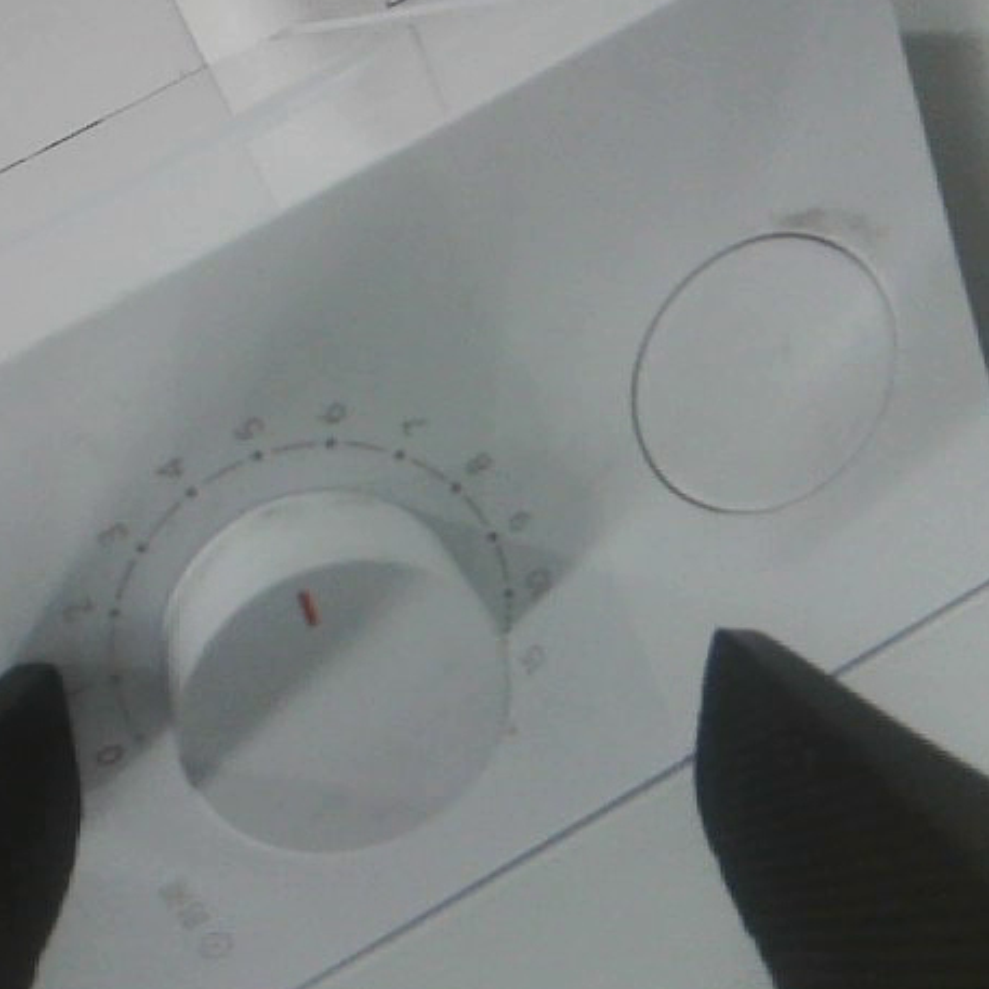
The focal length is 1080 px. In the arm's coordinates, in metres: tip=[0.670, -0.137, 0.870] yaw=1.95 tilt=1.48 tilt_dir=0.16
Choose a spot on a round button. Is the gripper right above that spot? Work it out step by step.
Round button: at (769, 355)
Going straight down, the gripper lands at: (408, 707)
Error right in the picture ≈ -0.019 m (as if seen from straight overhead; perspective puts the point's pixel right of the landing spot)
Error up in the picture ≈ -0.014 m (as if seen from straight overhead; perspective puts the point's pixel above the landing spot)
Picture right, in the arm's axes = (cos(yaw), sin(yaw)) = (cos(1.95), sin(1.95)) = (-0.370, 0.929)
Picture up, in the arm's axes = (-sin(yaw), cos(yaw)) = (-0.929, -0.370)
Move = error right × picture right + error up × picture up = -0.019 × (-0.370, 0.929) + (-0.014) × (-0.929, -0.370) = (0.020, -0.012) m
Target = tip + move = (0.670, -0.137) + (0.020, -0.012) = (0.690, -0.149) m
Length of the move = √(0.020² + (-0.012)²) = 0.023 m
Lined up (within 0.02 m)? 0.023 ≥ 0.02, so no
